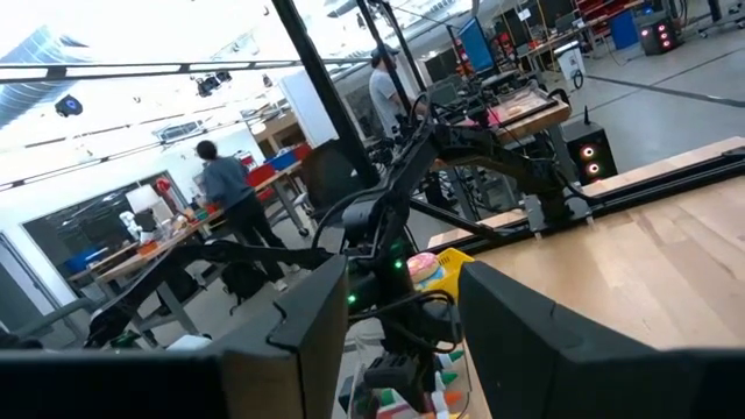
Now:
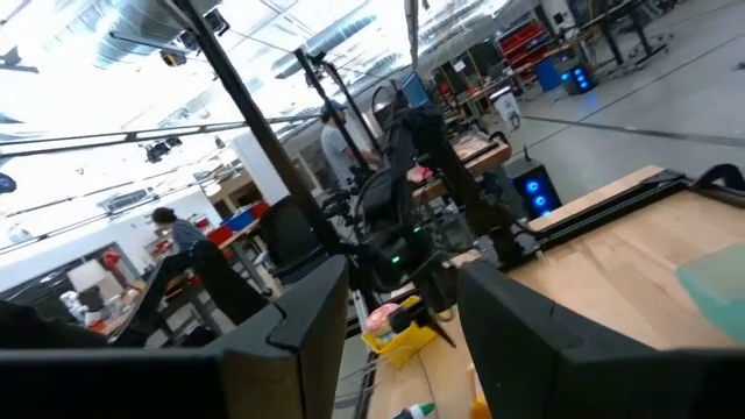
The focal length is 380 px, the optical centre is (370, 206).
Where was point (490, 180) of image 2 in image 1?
[542, 142]
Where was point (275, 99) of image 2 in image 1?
[325, 40]
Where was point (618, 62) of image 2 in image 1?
[714, 18]
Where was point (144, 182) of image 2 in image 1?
[194, 115]
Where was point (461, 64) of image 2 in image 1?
[526, 13]
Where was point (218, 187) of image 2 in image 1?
[263, 126]
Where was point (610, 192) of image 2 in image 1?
[681, 162]
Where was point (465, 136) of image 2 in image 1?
[521, 92]
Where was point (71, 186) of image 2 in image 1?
[129, 113]
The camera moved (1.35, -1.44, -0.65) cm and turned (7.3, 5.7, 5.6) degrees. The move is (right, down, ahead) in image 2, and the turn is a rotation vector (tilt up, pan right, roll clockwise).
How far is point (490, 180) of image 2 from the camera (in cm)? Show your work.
Match in image 1: (542, 142)
Lens distortion: small
With the camera's turn undone = (542, 142) rotated by (-7.3, -5.7, -5.6) degrees = (492, 179)
Disparity in x = 492 - 490 = 2 px, too small to triangulate
Depth ≈ 253.2 cm
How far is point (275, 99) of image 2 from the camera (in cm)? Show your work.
Match in image 1: (325, 40)
Lens distortion: small
With the camera's turn undone = (325, 40) rotated by (-7.3, -5.7, -5.6) degrees = (276, 99)
Disparity in x = 276 - 275 = 1 px, too small to triangulate
Depth ≈ 512.4 cm
